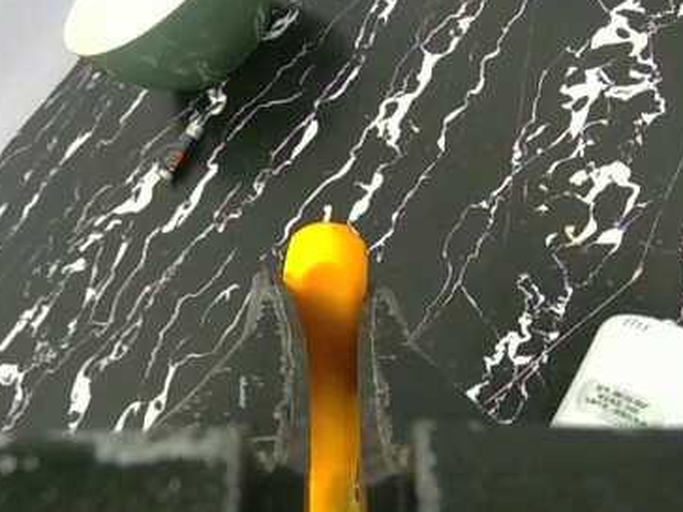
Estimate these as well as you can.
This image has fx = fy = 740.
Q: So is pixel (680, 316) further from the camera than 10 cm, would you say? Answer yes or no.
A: yes
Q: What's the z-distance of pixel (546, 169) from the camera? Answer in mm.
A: around 317 mm
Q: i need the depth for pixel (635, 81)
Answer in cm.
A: around 31.5 cm
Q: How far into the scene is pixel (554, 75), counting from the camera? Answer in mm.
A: around 343 mm
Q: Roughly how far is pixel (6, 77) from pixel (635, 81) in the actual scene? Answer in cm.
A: around 56.2 cm
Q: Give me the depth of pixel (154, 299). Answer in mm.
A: around 416 mm
